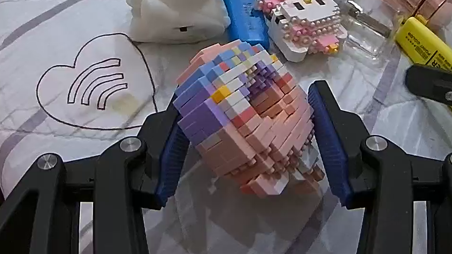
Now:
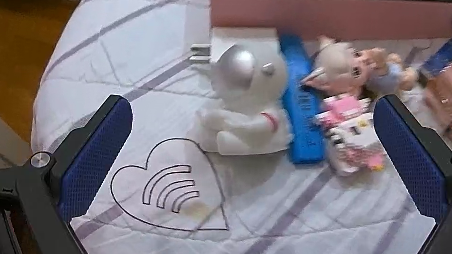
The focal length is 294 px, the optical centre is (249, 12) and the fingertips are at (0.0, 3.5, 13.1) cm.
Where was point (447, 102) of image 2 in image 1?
out of view
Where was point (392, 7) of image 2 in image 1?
out of view
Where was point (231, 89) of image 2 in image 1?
out of view
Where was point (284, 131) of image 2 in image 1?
[218, 6]
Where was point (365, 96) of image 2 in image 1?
out of view
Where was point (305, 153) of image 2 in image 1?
[245, 36]
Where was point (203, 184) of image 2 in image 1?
[133, 77]
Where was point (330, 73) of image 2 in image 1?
out of view
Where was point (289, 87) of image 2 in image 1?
out of view
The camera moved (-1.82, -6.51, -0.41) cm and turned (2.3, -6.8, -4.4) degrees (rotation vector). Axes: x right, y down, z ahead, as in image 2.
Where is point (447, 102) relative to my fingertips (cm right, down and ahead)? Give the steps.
Same point in image 1: out of view, so can't triangulate
Depth by eye ≈ 17.8 cm
Right of the camera ≈ 15.1 cm
Down from the camera ≈ 6.8 cm
Offset = (right, down, depth) − fingertips = (15.1, 6.8, 17.8) − (0.0, 3.5, 13.1) = (15.1, 3.3, 4.7) cm
If I closed now, would that point be between the fingertips? no
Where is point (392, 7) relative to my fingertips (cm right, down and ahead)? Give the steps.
Same point in image 1: out of view, so can't triangulate
Depth by eye ≈ 23.4 cm
Right of the camera ≈ 12.5 cm
Down from the camera ≈ -0.5 cm
Offset = (right, down, depth) − fingertips = (12.5, -0.5, 23.4) − (0.0, 3.5, 13.1) = (12.5, -4.0, 10.3) cm
If I closed now, would that point be between the fingertips? no
